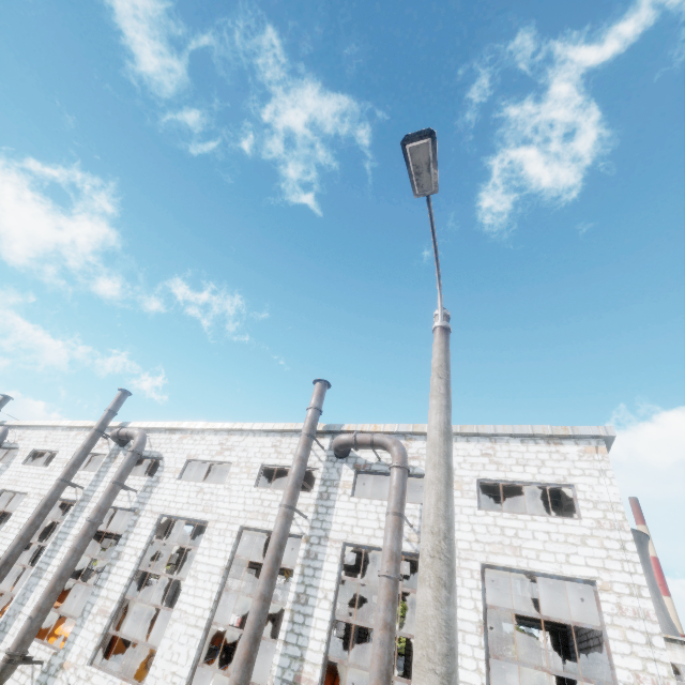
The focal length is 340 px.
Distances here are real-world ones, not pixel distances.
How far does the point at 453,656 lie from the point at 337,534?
1029cm

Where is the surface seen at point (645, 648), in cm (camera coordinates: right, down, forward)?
(722, 727, 815)

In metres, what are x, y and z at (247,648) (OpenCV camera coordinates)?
(-2.74, 8.83, 9.90)

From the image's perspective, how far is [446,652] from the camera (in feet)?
9.57

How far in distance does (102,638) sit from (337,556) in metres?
9.74

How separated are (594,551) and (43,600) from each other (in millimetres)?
19456

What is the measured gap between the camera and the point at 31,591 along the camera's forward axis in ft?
49.9

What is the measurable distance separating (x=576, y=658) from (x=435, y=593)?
23.9 metres

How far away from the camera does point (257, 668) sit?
21.8 meters

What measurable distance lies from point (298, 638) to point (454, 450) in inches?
311

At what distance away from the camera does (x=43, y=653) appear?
43.3 ft

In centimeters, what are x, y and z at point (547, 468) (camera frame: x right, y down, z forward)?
(677, 415, 1131)

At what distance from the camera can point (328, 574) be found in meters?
11.5

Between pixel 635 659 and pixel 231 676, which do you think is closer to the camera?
pixel 635 659

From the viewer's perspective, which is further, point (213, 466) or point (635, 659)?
point (213, 466)

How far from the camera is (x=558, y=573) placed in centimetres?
955

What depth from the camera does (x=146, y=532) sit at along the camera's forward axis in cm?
1513

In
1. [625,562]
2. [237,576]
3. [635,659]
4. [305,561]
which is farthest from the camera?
[237,576]

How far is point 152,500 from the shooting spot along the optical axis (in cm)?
1617

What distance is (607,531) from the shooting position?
32.0 ft

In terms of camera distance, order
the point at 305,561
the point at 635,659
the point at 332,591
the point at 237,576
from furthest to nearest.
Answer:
the point at 237,576 → the point at 305,561 → the point at 332,591 → the point at 635,659

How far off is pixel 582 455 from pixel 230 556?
13138 millimetres

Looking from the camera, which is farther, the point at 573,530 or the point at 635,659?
the point at 573,530
